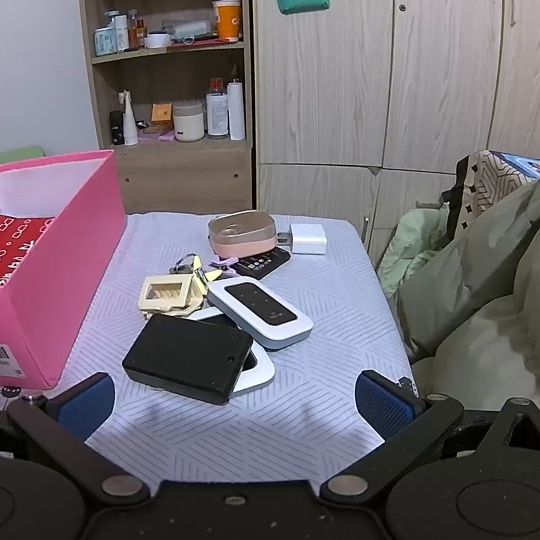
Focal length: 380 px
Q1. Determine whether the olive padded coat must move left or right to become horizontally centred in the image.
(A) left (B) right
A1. A

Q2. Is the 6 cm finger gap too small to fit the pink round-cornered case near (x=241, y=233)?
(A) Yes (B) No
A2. A

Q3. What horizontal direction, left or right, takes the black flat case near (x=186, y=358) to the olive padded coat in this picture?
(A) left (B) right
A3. B

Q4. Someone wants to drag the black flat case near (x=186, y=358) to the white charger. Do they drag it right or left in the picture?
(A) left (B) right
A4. B

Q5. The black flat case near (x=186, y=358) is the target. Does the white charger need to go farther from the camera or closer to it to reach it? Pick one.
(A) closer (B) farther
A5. A

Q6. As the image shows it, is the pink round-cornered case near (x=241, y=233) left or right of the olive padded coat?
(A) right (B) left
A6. B

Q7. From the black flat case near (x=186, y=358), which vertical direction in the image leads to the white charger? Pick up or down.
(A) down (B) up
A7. B

